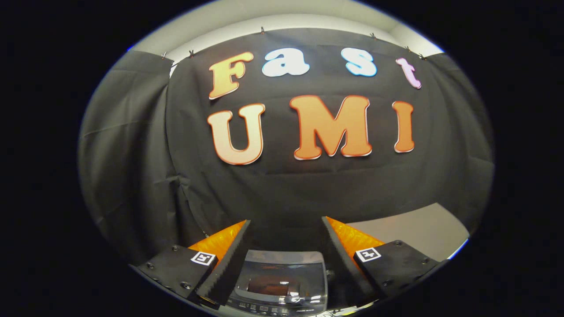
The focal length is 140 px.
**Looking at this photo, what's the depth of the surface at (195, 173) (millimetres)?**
about 717 mm

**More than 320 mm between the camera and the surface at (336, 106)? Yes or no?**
yes

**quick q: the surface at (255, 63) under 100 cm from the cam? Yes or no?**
yes

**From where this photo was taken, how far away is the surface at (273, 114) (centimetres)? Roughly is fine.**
about 61 cm

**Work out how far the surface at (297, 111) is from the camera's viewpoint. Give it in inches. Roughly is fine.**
about 23 in

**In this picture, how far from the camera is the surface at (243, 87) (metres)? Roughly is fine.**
about 0.60 m

